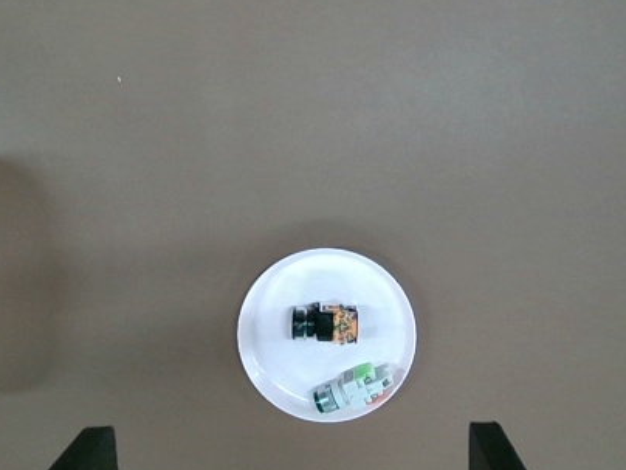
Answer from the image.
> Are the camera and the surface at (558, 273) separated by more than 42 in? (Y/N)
N
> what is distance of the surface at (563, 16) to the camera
Approx. 22.8 in
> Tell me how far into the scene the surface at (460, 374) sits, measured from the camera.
Approx. 25.0 in
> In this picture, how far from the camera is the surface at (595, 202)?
Approx. 23.7 in
